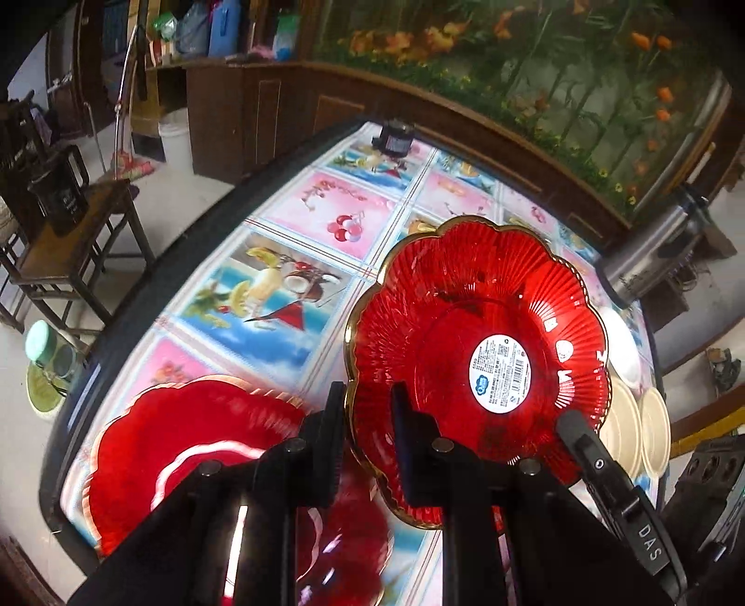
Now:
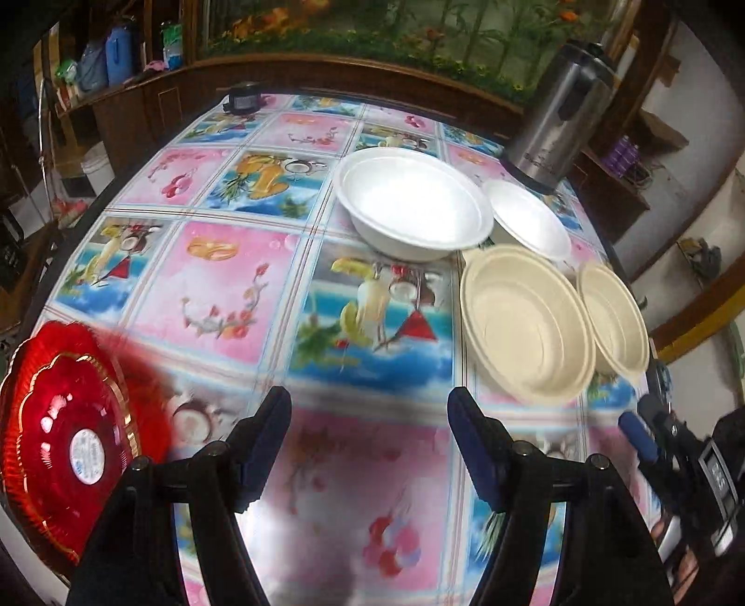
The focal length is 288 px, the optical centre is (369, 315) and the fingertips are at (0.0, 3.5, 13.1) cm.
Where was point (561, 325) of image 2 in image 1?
[622, 432]
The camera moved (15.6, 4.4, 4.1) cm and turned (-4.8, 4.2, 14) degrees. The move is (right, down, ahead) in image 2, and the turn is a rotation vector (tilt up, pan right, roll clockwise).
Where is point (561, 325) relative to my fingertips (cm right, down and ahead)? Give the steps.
In image 1: (622, 432)
Lens distortion: too large to triangulate
Depth by eye ~ 23.3 cm
Right of the camera ~ 18.6 cm
Down from the camera ~ 0.9 cm
From the fingertips = (right, down, depth) - fingertips = (18.6, 0.9, 23.3) - (0.0, 3.5, 13.1) = (18.6, -2.6, 10.2) cm
If I closed now, would that point be between the fingertips? no
